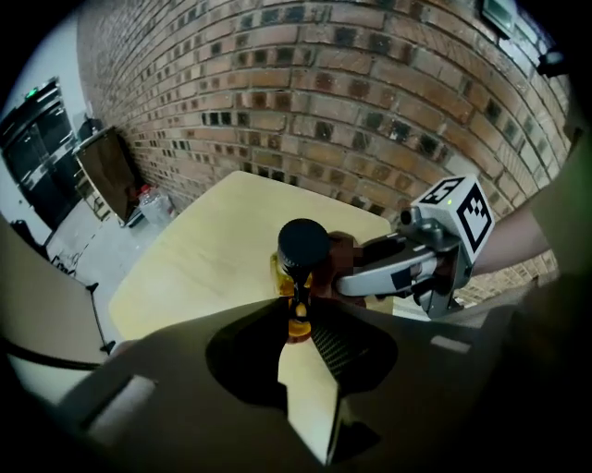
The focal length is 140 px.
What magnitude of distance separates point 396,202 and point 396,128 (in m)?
0.214

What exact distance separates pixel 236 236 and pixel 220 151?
1.322 feet

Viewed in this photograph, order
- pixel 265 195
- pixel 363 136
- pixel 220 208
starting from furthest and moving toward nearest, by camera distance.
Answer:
1. pixel 265 195
2. pixel 220 208
3. pixel 363 136

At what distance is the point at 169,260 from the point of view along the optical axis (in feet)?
0.828

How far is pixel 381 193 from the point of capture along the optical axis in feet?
1.220

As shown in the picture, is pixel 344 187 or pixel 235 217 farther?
pixel 344 187

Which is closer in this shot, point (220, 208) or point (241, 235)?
point (241, 235)

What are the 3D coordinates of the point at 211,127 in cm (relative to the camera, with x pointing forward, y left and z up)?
(39.4, 32.1, 39.5)

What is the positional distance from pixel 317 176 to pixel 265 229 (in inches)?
9.22

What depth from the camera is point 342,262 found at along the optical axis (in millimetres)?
132

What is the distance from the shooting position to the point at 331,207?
42.3cm

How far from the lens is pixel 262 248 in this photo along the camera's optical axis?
0.308m

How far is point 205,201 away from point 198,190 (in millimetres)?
509

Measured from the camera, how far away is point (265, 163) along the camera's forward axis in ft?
1.464

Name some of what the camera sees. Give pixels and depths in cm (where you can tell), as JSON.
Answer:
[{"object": "black cap", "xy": [303, 245]}, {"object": "pale wooden table", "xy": [204, 259], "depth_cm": 27.2}]

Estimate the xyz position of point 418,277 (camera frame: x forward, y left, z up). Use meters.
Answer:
(0.105, -0.116, -0.044)

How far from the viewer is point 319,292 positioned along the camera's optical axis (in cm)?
12.7

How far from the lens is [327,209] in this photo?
0.416 meters
